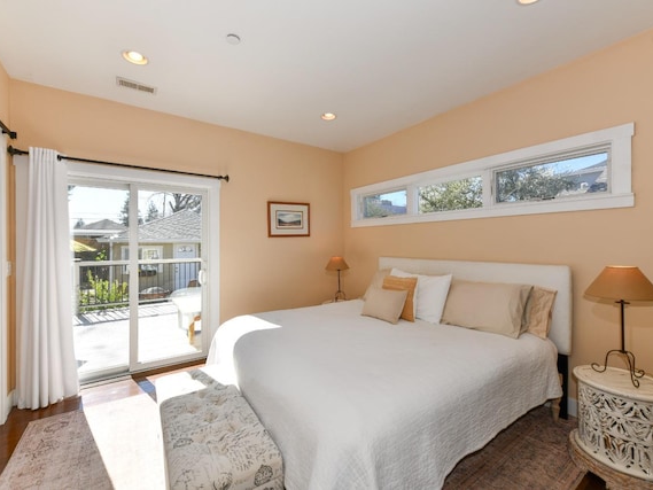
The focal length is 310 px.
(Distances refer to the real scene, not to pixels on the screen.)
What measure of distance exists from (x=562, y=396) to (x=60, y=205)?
4431mm

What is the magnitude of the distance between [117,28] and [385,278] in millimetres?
2981

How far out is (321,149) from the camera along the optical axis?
4581 millimetres

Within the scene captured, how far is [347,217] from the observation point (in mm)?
4740

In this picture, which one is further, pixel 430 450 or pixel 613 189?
pixel 613 189

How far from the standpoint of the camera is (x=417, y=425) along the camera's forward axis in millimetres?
1410

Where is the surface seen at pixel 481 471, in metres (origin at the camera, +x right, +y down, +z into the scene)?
(0.92, 1.34, 1.87)

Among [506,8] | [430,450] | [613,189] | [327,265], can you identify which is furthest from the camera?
[327,265]

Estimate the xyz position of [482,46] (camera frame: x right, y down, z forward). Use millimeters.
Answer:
(1126, -1437, 2273)

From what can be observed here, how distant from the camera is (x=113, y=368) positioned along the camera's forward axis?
3.18 metres

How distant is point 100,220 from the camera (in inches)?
121

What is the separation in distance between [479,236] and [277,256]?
241 centimetres

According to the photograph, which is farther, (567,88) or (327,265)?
(327,265)

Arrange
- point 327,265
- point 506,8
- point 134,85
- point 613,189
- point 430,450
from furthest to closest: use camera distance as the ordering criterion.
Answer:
point 327,265 → point 134,85 → point 613,189 → point 506,8 → point 430,450

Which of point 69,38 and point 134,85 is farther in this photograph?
point 134,85

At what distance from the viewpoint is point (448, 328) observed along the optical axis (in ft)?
8.39

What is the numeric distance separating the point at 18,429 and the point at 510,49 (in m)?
4.59

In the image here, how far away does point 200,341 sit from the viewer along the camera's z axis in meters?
3.68

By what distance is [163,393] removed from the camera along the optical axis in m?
1.92

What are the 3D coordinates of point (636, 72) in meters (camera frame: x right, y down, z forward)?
(2.13, -1.18, 2.19)

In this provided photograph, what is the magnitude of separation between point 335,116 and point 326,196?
4.47 ft

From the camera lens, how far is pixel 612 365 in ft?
7.58

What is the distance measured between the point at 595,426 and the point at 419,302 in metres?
1.40
